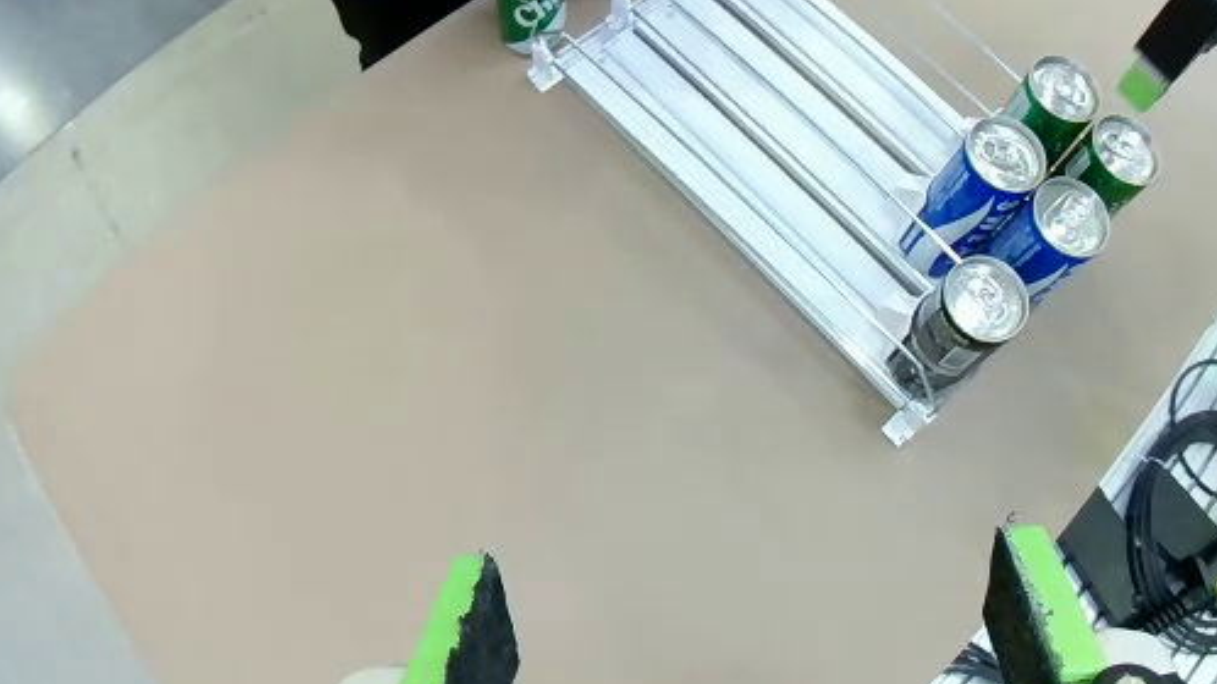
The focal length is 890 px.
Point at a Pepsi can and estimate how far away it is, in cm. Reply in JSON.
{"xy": [993, 172], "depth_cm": 49.1}
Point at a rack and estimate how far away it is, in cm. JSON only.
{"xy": [797, 89], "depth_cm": 66.0}
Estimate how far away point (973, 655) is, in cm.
66.0
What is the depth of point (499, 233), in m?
0.60
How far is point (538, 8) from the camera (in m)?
0.61
